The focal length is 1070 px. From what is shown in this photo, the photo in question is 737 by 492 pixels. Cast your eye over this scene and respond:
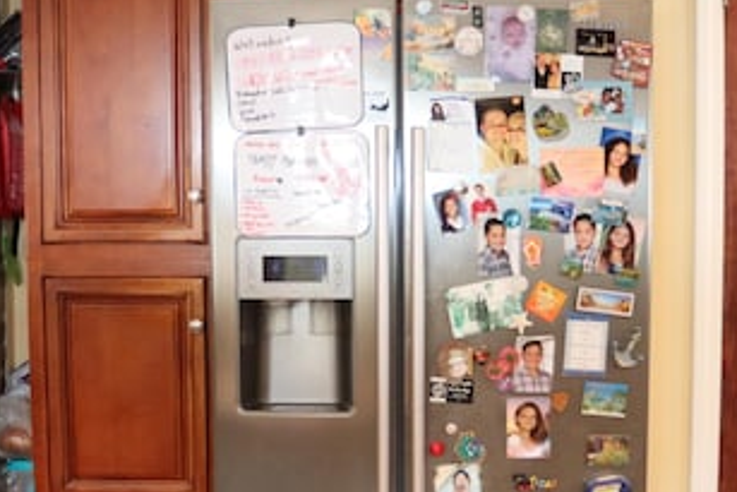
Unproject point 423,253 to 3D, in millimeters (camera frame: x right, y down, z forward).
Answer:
(117, 16, 2287)

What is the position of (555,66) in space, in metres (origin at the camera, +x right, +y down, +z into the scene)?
(0.40, -0.38, 2.30)

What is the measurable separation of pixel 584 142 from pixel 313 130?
0.58 metres

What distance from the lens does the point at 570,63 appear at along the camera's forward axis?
7.55 ft

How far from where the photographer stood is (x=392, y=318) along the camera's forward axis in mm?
2315

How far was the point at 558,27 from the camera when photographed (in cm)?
230

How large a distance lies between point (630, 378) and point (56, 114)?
1.46m

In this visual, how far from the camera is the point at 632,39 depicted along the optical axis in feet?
7.57

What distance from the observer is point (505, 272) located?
7.55ft

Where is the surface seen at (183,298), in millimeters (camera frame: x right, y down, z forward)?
(-445, 128, 2575)

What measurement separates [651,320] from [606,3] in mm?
760

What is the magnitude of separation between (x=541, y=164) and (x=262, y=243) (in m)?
0.62

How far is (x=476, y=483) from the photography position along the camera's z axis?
2322 mm

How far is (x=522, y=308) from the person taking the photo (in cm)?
231

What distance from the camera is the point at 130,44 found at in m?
2.56

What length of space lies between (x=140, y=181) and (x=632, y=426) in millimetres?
1272

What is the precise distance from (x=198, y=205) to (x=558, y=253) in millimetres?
858

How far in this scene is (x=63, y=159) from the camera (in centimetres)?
258
